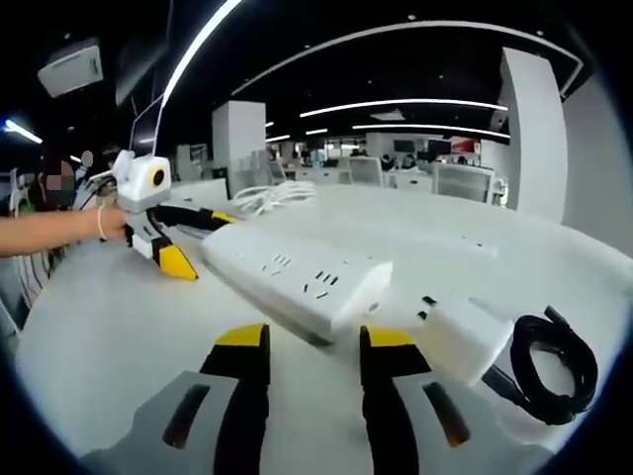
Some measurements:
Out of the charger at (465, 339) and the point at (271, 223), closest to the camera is the charger at (465, 339).
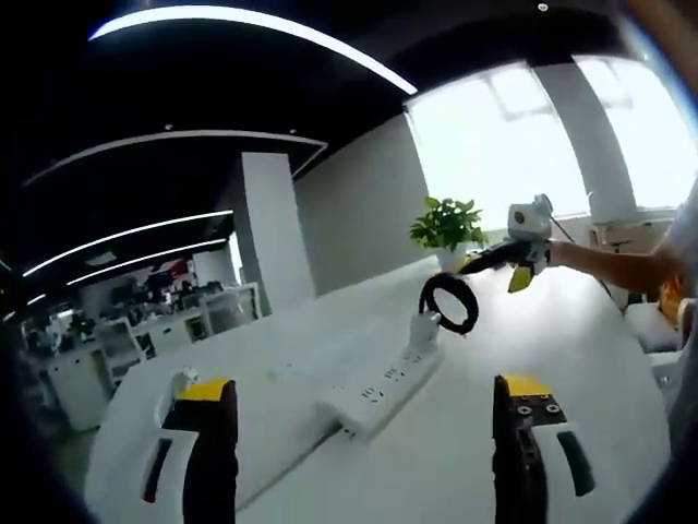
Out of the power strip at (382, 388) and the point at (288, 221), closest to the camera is the power strip at (382, 388).
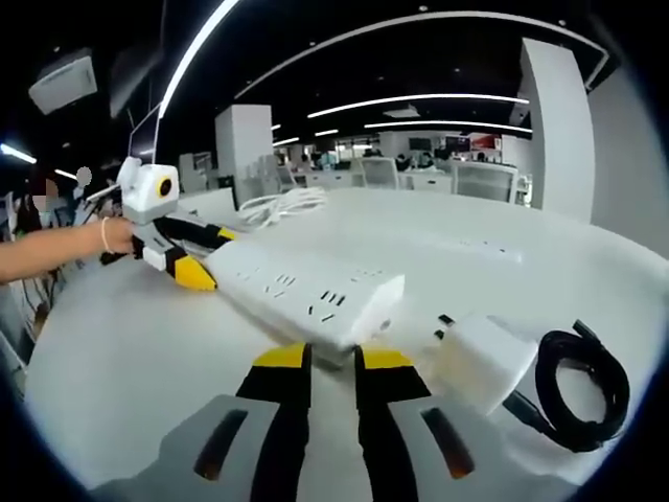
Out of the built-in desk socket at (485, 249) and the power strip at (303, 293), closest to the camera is the power strip.
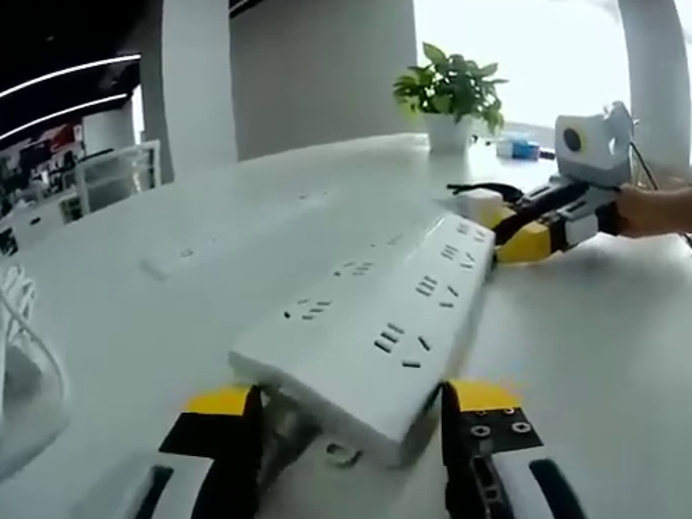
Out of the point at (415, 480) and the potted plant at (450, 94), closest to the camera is the point at (415, 480).
